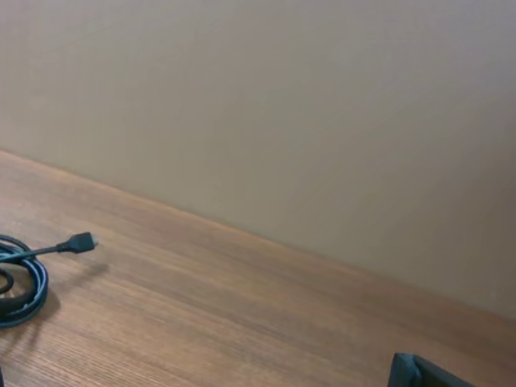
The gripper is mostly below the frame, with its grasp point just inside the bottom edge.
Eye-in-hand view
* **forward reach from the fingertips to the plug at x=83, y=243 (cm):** 31
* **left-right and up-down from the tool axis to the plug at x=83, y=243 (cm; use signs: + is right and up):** [-13, -13]
